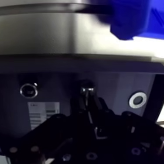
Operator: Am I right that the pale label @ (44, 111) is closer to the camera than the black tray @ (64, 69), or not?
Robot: No.
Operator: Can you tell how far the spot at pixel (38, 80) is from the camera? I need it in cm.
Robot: 16.9 cm.
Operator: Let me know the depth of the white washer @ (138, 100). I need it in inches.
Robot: 7.7 in.
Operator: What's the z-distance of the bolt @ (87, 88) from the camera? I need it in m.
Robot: 0.167 m.
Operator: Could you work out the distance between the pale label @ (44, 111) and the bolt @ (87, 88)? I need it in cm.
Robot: 6.0 cm.
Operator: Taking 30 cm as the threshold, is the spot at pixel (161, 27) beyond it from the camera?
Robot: No.
